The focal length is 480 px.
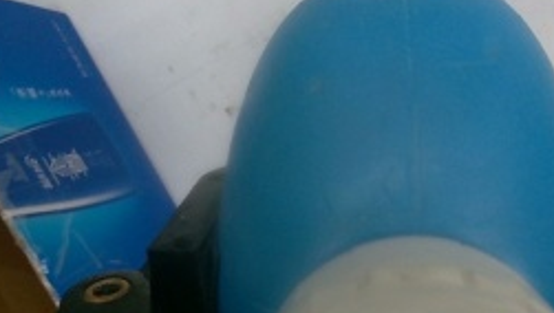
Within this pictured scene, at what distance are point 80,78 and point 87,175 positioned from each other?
91mm

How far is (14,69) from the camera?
0.313 m

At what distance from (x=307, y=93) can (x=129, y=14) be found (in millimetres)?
360

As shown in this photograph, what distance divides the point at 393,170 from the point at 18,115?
0.925 feet

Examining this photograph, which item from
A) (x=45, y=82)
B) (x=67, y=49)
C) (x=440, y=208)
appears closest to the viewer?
(x=440, y=208)

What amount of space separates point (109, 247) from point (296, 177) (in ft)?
0.870

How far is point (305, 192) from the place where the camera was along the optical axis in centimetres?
7.3

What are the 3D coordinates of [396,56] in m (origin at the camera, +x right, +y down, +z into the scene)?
(0.019, -0.016, 0.077)

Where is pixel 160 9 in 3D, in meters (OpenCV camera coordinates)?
(-0.091, -0.116, 0.395)

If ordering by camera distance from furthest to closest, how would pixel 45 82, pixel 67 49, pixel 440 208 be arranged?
pixel 67 49 > pixel 45 82 > pixel 440 208

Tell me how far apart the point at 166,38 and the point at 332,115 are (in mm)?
347

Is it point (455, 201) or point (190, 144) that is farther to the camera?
point (190, 144)

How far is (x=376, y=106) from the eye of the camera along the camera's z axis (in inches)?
2.90

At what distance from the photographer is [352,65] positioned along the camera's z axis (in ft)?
0.255

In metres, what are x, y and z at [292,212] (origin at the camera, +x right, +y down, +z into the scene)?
(0.003, 0.009, 0.073)

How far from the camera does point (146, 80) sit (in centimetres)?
40.5

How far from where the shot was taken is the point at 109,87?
412 mm

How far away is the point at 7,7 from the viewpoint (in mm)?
341

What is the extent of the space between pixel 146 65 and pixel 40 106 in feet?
0.344

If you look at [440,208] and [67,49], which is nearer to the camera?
[440,208]

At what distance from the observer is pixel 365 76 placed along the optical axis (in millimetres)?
76

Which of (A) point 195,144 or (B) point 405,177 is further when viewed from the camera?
(A) point 195,144

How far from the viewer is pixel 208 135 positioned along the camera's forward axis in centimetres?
40.3
